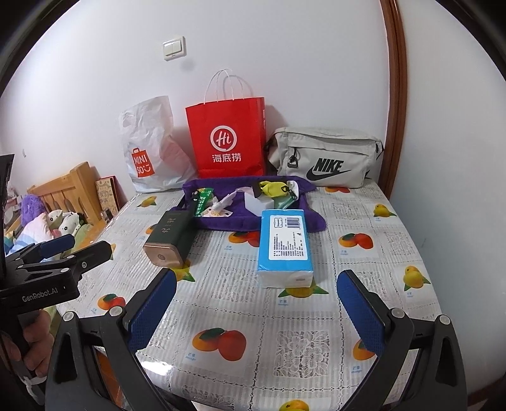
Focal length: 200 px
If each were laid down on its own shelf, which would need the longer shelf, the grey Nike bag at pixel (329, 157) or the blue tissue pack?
the grey Nike bag
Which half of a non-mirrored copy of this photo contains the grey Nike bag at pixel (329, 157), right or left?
right
